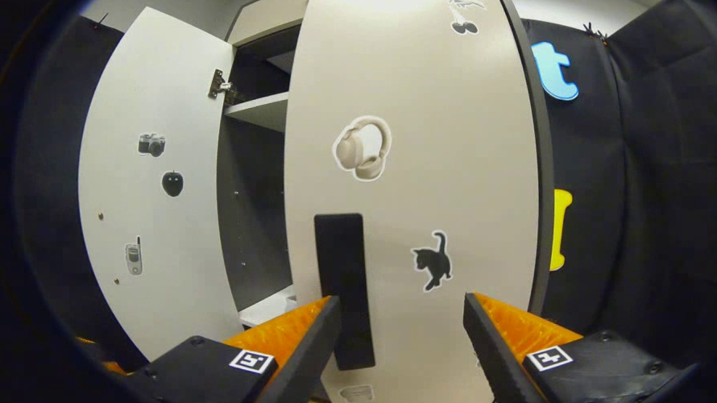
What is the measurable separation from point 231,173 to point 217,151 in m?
0.059

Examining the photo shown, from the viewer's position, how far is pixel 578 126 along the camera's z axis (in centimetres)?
55.8

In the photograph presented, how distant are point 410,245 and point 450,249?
4.2 cm

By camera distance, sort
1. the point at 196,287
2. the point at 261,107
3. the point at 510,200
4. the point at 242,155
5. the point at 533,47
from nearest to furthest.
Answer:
the point at 510,200
the point at 196,287
the point at 261,107
the point at 242,155
the point at 533,47

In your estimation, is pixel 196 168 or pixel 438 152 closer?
pixel 438 152

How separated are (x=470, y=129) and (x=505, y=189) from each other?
7.9 centimetres

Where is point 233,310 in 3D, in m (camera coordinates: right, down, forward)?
(-0.246, 0.236, 0.406)

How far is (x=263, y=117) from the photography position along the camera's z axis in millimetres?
453

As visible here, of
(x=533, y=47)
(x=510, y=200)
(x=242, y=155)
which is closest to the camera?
(x=510, y=200)

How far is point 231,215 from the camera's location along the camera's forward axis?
44.9 cm

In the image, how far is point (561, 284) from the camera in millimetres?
601

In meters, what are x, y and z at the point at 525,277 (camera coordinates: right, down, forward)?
(0.181, 0.102, 0.231)

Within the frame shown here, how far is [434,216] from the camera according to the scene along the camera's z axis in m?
0.241

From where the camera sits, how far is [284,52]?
43.8 cm

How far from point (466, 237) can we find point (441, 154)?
9.8 centimetres

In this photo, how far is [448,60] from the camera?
0.731 feet

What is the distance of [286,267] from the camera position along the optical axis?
61.3 centimetres

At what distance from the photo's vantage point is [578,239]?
1.906 ft

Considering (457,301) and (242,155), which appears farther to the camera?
(242,155)

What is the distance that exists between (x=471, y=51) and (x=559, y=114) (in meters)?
0.622

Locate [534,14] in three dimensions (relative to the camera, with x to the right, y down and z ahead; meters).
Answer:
(0.704, -0.900, 0.597)

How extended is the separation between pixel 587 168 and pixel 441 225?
0.719m

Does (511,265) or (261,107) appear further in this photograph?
(261,107)
